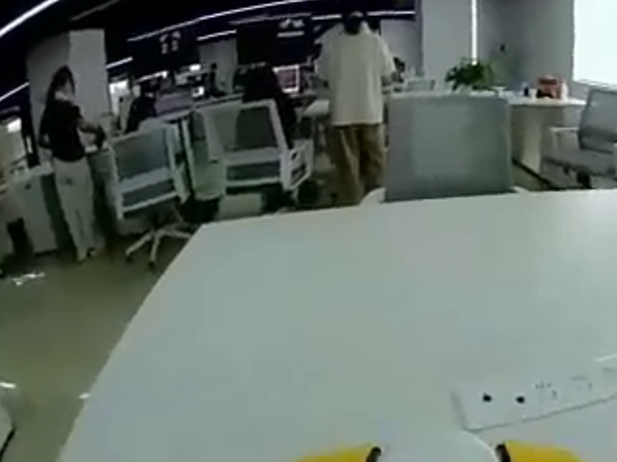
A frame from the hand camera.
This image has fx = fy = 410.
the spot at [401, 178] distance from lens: 146 cm
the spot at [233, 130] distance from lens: 244 cm
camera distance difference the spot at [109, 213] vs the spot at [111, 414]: 287 cm
